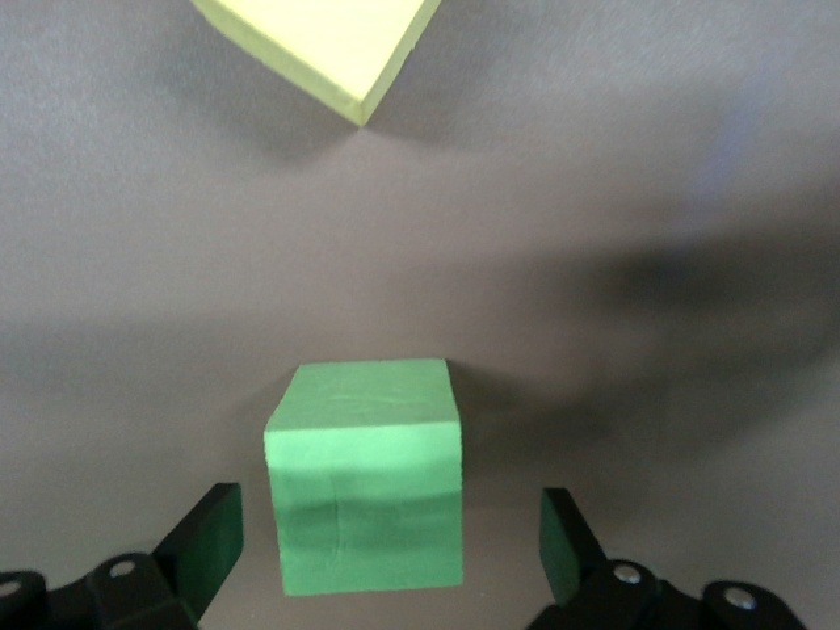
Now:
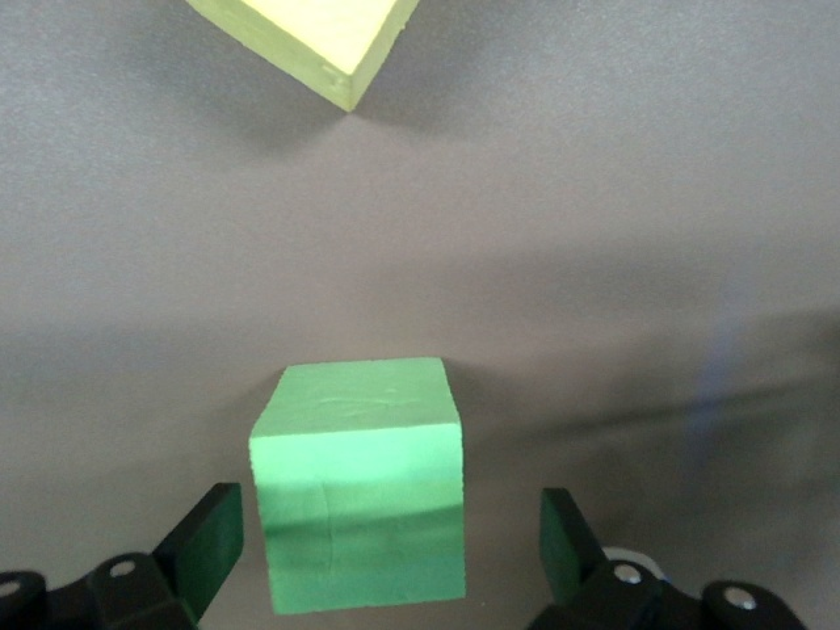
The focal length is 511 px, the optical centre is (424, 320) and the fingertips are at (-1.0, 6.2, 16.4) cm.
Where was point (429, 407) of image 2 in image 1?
[431, 406]
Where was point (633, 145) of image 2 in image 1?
[632, 158]
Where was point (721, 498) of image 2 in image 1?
[721, 487]
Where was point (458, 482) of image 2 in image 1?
[457, 478]
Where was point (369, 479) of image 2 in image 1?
[373, 473]
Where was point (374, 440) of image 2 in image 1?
[379, 437]
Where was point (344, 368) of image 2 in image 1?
[353, 367]
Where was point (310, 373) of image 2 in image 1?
[321, 372]
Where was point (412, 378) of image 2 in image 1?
[417, 378]
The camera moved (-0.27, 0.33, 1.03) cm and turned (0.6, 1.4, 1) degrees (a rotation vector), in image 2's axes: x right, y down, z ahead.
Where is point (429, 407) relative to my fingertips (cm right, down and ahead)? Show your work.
In image 1: (431, 406)
Lens distortion: small
Corrected for the turn = (431, 406) rotated by (-0.6, -1.4, -1) degrees = (420, 411)
Shift in x = 420 - 429 = -9 px, too small to triangulate
Depth ≈ 15.8 cm
Right of the camera = (x - centre x) · depth / focal length = (429 - 424) · 15.8 / 511 = 0.2 cm
Down from the camera = (y - centre y) · depth / focal length = (407 - 320) · 15.8 / 511 = 2.7 cm
From the fingertips = (right, down, depth) - fingertips = (0.2, 2.7, 15.8) - (-1.0, 6.2, 16.4) = (1.2, -3.5, -0.6) cm
Would the fingertips close on that exact spot? no
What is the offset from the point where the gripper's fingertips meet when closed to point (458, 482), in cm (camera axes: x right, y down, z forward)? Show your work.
In image 1: (457, 478)
Lens distortion: small
Corrected for the turn = (457, 478) rotated by (-0.6, -1.4, -1) degrees = (447, 483)
Shift in x = 447 - 458 = -11 px
Pixels from centre = 447 - 424 = 23 px
Depth = (focal length · move right - pixels from centre · move ahead) / shift = (511 · (-0.27) - 23 · 1.03) / (-11) = (-137.97 - 23.69) / (-11) = -161.66 / (-11) = 14.7 cm
Right of the camera = (x - centre x) · depth / focal length = (458 - 424) · 14.7 / 511 = 1.0 cm
Down from the camera = (y - centre y) · depth / focal length = (482 - 320) · 14.7 / 511 = 4.7 cm
From the fingertips = (right, down, depth) - fingertips = (1.0, 4.7, 14.7) - (-1.0, 6.2, 16.4) = (2.0, -1.5, -1.7) cm
Would the fingertips close on that exact spot? maybe
